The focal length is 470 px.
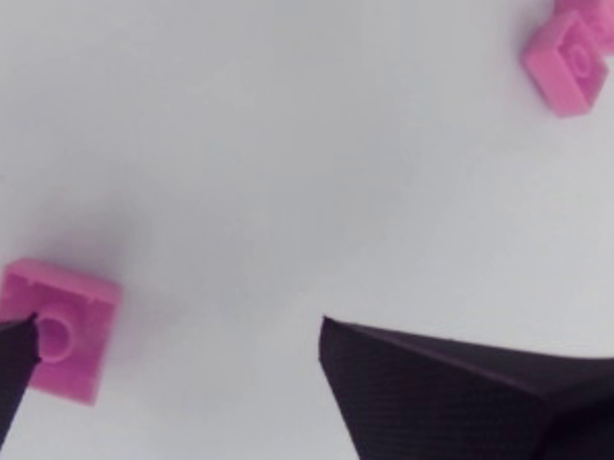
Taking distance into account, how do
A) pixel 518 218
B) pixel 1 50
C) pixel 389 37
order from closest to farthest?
pixel 1 50
pixel 389 37
pixel 518 218

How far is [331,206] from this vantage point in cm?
14.9

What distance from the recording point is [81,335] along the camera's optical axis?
10.5 cm

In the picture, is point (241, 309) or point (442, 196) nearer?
point (241, 309)

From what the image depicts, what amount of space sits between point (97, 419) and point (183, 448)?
0.03m

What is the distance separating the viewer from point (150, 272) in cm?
13.2

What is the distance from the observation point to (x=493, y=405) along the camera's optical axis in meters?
0.06

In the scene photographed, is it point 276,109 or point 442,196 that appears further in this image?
point 442,196

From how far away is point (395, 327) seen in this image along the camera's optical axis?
0.529 ft

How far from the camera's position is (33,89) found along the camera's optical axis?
116mm

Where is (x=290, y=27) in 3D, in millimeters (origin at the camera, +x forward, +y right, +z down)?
(141, -3, -65)

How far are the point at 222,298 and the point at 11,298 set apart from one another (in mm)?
63

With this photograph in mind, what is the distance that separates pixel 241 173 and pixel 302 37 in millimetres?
49

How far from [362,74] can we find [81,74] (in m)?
0.09

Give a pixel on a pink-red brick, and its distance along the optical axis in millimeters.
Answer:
(60, 327), 104 millimeters

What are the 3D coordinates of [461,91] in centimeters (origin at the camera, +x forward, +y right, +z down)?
(16.5, 6.0, -5.0)

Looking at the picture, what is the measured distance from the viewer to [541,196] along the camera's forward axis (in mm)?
183

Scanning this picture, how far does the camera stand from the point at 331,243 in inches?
5.92
